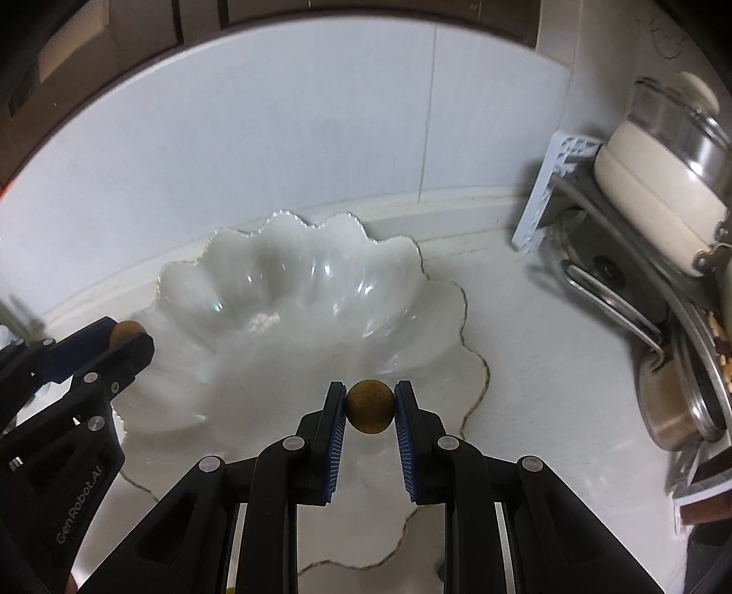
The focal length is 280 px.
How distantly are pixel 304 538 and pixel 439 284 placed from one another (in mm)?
221

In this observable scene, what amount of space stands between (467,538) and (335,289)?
235 millimetres

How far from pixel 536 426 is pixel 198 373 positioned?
1.015ft

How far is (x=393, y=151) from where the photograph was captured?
0.239 metres

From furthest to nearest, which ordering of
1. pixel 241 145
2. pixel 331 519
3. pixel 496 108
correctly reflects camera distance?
pixel 496 108 → pixel 241 145 → pixel 331 519

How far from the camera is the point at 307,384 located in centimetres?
22.4

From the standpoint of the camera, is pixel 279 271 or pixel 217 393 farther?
pixel 279 271

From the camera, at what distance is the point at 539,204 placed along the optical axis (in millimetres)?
245

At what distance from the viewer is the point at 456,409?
0.161 m

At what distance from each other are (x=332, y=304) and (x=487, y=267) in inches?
7.27

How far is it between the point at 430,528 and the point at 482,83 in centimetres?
38.8

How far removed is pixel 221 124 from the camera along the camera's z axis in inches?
6.61

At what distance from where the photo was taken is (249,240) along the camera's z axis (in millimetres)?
247

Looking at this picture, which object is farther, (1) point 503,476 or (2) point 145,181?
(2) point 145,181

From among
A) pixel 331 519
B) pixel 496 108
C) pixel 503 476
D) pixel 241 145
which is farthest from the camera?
pixel 496 108

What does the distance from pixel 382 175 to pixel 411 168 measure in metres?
0.032

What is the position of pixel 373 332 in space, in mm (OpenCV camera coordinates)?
(3, 16, 241)

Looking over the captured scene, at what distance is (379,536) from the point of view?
0.380ft

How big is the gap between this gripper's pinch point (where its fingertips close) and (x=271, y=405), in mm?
123

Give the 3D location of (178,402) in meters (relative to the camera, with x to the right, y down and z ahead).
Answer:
(-0.169, 0.078, 0.197)

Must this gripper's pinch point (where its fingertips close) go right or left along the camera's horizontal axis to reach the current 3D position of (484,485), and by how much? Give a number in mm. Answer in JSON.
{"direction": "right", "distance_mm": 26}

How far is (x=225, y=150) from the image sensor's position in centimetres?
18.8

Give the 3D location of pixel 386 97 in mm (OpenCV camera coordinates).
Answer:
(14, -187, 190)

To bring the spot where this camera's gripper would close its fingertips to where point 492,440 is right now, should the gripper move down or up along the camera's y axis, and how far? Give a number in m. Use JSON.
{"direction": "down", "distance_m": 0.068}

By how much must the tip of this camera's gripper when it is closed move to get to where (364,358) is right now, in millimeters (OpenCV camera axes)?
(-6, 0, 105)

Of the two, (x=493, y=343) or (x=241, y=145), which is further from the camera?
(x=493, y=343)

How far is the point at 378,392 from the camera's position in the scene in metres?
0.112
